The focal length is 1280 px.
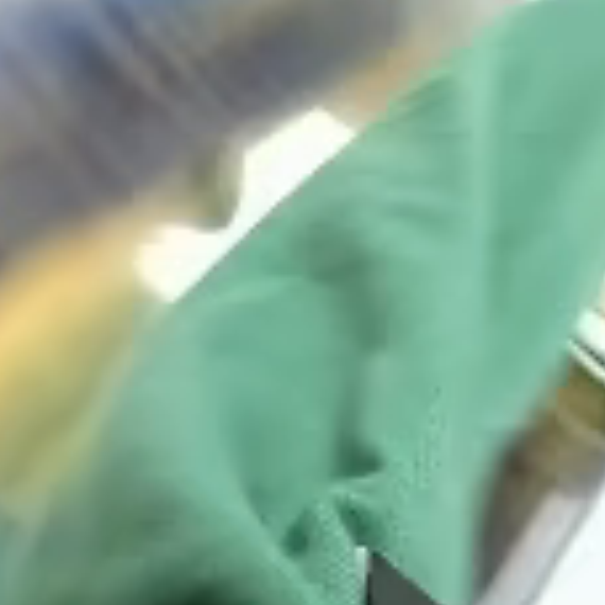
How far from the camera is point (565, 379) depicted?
975mm

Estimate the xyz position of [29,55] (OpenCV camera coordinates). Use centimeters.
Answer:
(-17.1, -15.4, 82.2)

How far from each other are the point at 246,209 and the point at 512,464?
25.7 centimetres

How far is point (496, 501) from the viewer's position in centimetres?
85.9

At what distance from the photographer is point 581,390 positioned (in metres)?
0.977

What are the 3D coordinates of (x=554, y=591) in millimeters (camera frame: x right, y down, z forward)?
(167, 191, 827)

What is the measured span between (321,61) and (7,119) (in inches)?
11.79

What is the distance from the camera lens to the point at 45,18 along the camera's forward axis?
85.0 centimetres

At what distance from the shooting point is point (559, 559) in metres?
0.853

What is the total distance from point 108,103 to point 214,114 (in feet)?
0.275

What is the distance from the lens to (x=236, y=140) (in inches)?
34.99

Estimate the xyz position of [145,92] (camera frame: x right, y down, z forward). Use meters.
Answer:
(-0.104, -0.139, 0.866)

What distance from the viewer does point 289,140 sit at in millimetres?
922

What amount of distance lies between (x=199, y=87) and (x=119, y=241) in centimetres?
17.2

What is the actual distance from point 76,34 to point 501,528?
43.2 cm

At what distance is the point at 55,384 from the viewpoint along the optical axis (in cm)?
68.9

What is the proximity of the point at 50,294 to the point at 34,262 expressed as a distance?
22mm

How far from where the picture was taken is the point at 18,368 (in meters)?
0.683
